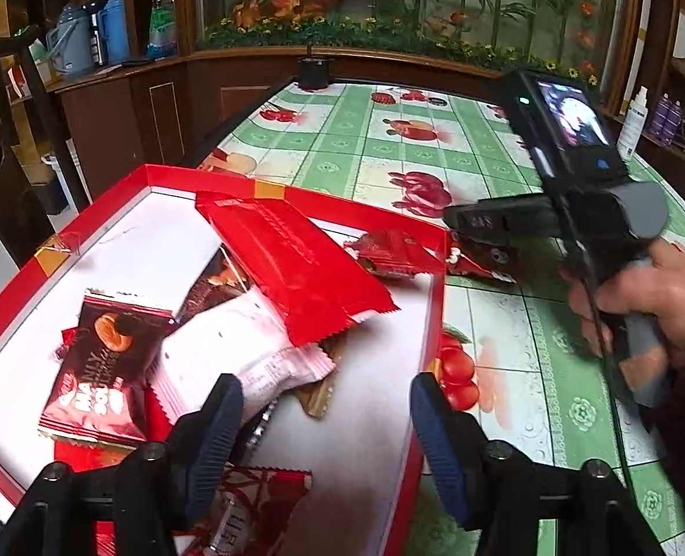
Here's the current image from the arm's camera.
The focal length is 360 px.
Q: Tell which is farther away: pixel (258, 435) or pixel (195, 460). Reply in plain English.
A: Of the pair pixel (258, 435) and pixel (195, 460), the one farther out is pixel (258, 435).
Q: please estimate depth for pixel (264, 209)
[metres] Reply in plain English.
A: Pixel (264, 209) sits 0.187 m from the camera.
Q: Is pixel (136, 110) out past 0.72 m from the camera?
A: yes
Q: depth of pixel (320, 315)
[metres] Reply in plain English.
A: Pixel (320, 315) is at a depth of 0.141 m.
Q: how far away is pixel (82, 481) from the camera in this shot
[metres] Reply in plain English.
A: The depth of pixel (82, 481) is 0.058 m.
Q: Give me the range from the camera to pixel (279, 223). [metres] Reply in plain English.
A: By my estimate, pixel (279, 223) is 0.177 m from the camera.
